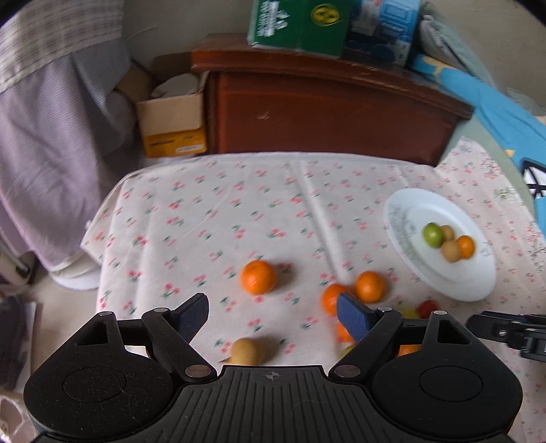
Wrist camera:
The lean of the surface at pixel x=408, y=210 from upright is 78 deg.
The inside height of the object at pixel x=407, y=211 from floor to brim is 1.1 centimetres.
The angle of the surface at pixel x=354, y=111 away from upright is 3 deg.
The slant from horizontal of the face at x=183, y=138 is 88 deg.
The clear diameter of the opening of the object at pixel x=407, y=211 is 18.4 centimetres.
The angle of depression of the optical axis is 47 deg.
